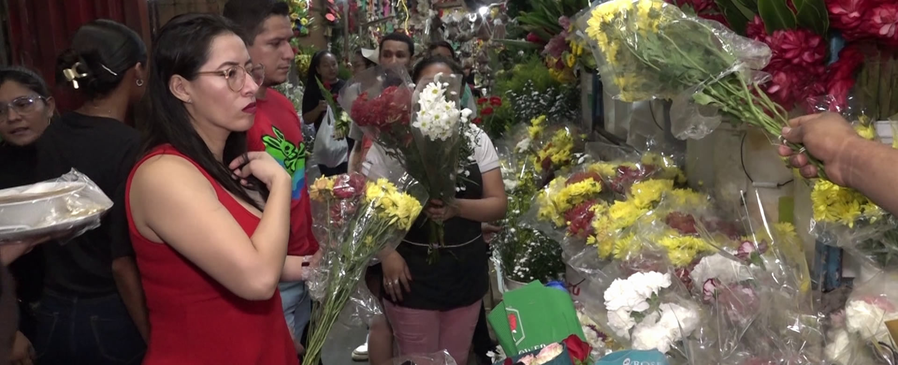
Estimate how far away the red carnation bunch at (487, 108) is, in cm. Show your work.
Endpoints: (496, 95), (475, 123)
True size ≈ 17.4 cm
Apparent size = √((496 − 475)² + (123 − 95)²) = 35 px
Focal length ≈ 730 px
Distance from the camera = focal length × true size ÷ apparent size = 730 × 17.4 ÷ 35 = 362.9 cm
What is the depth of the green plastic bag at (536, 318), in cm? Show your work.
Endpoints: (494, 332), (574, 305)
True size ≈ 16.6 cm
Apparent size = √((574 − 494)² + (332 − 305)²) = 84 px
Distance from the camera = focal length × true size ÷ apparent size = 730 × 16.6 ÷ 84 = 144.3 cm
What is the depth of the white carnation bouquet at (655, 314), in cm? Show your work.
Endpoints: (606, 313), (699, 313)
True size ≈ 18.0 cm
Apparent size = 699 − 606 = 93 px
Distance from the camera = focal length × true size ÷ apparent size = 730 × 18.0 ÷ 93 = 141.3 cm
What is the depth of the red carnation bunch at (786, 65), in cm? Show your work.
Endpoints: (787, 29), (787, 109)
True size ≈ 15.0 cm
Apparent size = 109 − 29 = 80 px
Distance from the camera = focal length × true size ÷ apparent size = 730 × 15.0 ÷ 80 = 136.9 cm
